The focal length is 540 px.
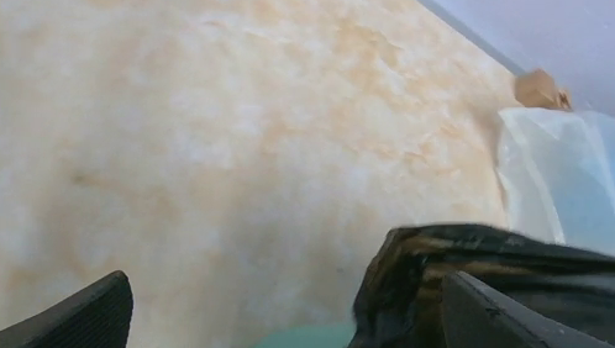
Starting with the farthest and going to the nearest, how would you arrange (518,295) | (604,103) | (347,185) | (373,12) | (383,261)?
(604,103)
(373,12)
(347,185)
(383,261)
(518,295)

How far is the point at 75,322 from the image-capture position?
4.14 inches

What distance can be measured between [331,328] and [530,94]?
1.262 feet

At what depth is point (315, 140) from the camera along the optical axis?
17.94 inches

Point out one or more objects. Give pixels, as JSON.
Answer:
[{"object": "hanging black film", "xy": [409, 327]}]

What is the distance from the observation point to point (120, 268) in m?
0.340

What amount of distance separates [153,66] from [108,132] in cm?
6.3

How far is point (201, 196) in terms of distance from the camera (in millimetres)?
384

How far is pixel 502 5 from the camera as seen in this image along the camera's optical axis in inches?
23.88

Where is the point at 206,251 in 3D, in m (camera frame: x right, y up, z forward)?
(-0.072, -0.055, 0.377)

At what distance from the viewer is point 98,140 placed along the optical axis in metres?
0.351

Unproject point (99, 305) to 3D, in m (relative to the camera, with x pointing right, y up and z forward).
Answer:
(-0.048, -0.030, 0.119)

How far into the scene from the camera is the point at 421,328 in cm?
20.2

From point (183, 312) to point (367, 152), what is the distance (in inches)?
8.72

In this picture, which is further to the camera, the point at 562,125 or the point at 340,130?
the point at 562,125

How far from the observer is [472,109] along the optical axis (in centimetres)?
58.8

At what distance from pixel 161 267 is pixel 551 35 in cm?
52.0

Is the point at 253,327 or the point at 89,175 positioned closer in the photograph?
the point at 89,175
